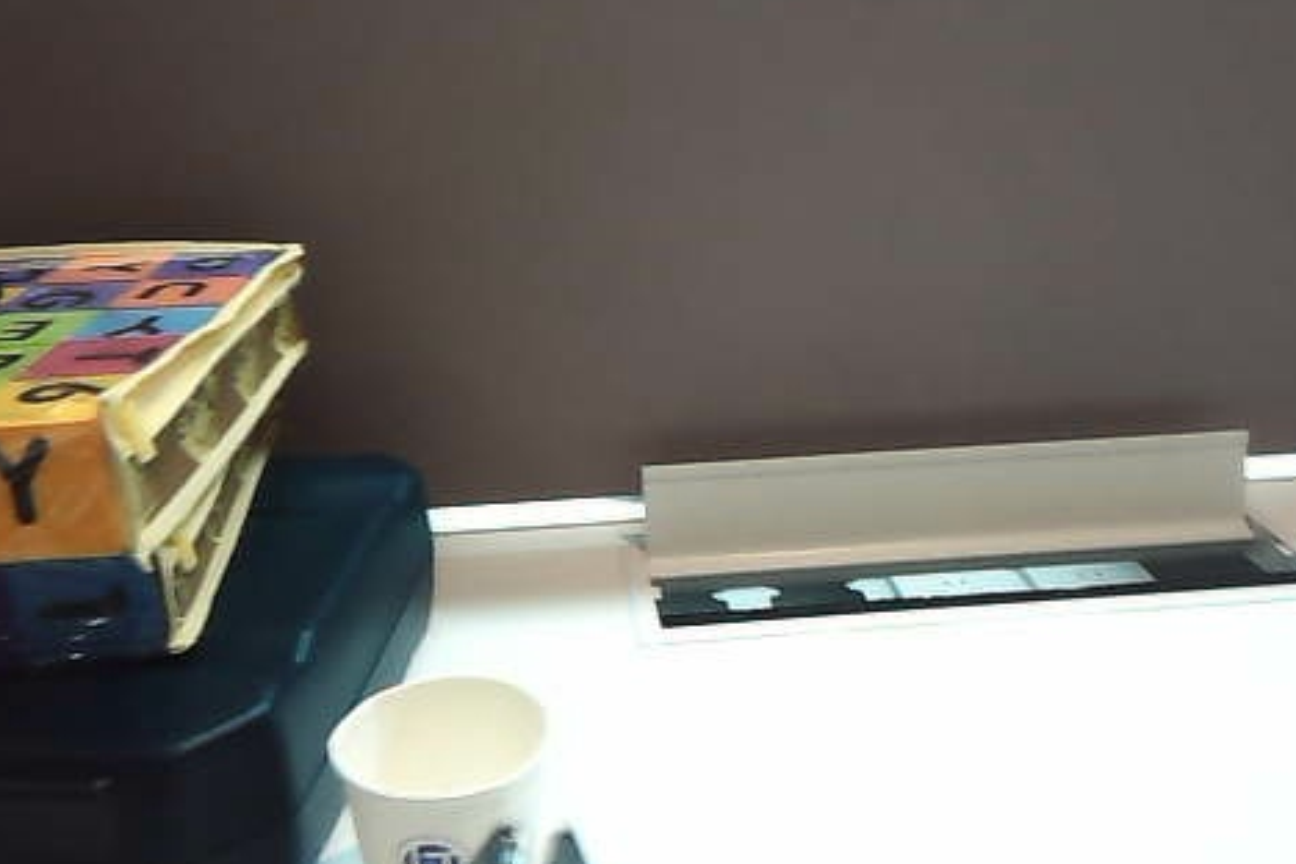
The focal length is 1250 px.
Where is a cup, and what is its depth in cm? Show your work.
Position in the image: (438, 807)
Edges: (356, 833), (539, 780)
Apparent span = √((539 − 356)² + (833 − 780)²) = 191 px
True span ≈ 6.3 cm
Depth = focal length × true span / apparent span = 1250 × 6.3 / 191 = 41.2 cm
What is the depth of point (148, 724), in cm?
43.6
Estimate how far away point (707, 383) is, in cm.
76.1
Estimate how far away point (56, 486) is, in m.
0.43
